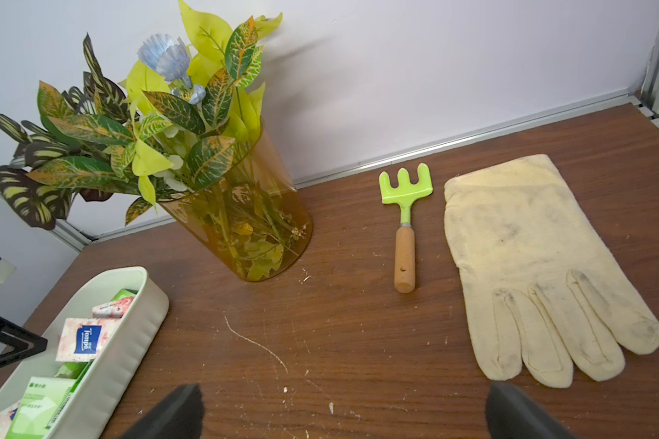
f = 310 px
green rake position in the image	(406, 218)
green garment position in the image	not in frame
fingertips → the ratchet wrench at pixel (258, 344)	no ratchet wrench in this image
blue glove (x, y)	not found
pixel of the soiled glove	(534, 266)
